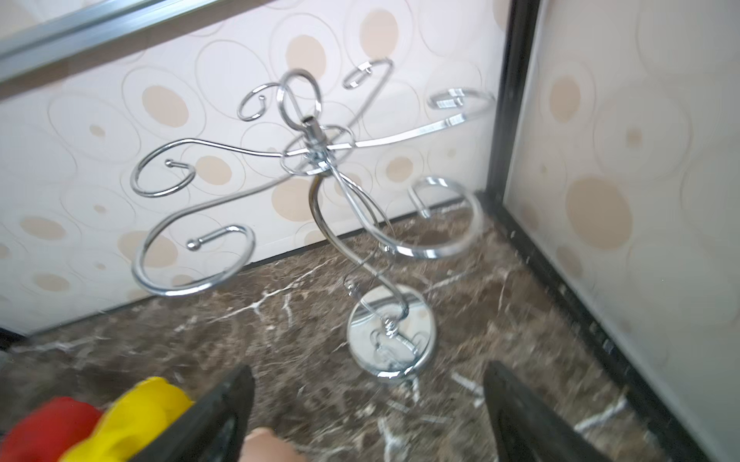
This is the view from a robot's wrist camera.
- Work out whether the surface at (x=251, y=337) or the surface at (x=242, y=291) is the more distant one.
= surface at (x=242, y=291)
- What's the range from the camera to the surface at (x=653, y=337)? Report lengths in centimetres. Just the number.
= 32.9
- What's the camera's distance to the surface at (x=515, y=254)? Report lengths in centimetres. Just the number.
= 46.6
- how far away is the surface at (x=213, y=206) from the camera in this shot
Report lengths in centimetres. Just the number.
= 52.0
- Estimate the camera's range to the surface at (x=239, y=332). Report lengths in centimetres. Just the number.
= 47.9
